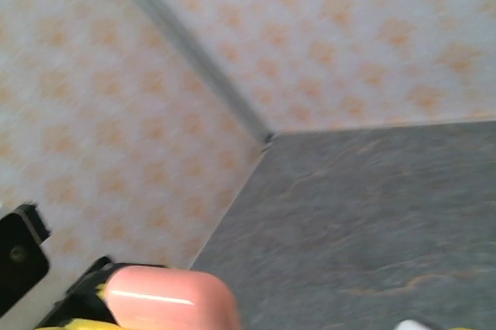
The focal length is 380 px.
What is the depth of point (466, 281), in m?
0.43
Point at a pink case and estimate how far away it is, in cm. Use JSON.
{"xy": [190, 305], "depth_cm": 15.7}
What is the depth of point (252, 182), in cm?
85.0
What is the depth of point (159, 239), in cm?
83.4
